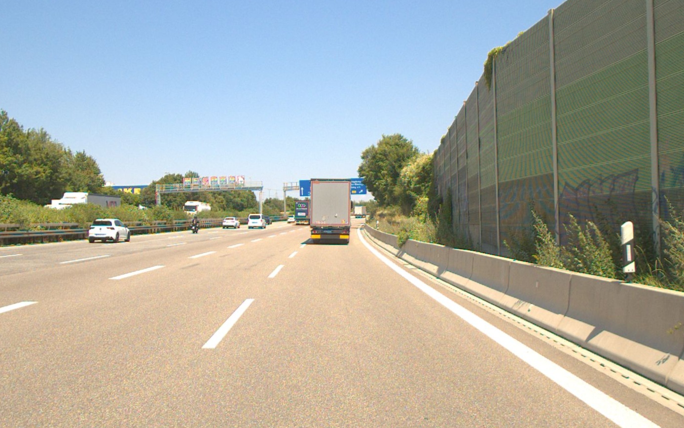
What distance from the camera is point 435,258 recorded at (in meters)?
24.2

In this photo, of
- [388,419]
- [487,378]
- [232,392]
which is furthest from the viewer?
[487,378]

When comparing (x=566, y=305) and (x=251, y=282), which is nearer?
(x=566, y=305)

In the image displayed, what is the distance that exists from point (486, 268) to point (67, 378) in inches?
417

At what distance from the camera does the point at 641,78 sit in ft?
39.6

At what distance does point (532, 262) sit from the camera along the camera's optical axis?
1343 cm

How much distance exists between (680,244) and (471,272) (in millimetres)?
8270

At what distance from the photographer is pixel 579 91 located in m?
14.4

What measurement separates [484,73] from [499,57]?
1.33m

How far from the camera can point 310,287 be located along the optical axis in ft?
59.8

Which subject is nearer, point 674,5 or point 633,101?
point 674,5

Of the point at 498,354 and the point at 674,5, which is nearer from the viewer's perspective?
the point at 498,354

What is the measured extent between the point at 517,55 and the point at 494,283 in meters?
5.19

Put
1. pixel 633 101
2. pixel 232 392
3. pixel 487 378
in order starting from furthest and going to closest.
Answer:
pixel 633 101
pixel 487 378
pixel 232 392

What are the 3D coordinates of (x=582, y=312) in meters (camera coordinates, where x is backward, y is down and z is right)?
(-10.59, 1.24, 3.19)

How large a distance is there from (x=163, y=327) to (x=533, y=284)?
5967 mm

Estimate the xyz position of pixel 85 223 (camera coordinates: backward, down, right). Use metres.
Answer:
(-56.02, 0.63, -18.09)

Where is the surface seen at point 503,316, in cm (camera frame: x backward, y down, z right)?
(-1298, 160, 263)

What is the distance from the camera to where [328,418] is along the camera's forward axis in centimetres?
631

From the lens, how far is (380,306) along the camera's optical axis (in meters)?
14.4

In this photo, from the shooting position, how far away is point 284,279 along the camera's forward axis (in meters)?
20.9

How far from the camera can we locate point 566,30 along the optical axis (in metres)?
15.0

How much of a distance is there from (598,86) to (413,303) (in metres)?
4.95
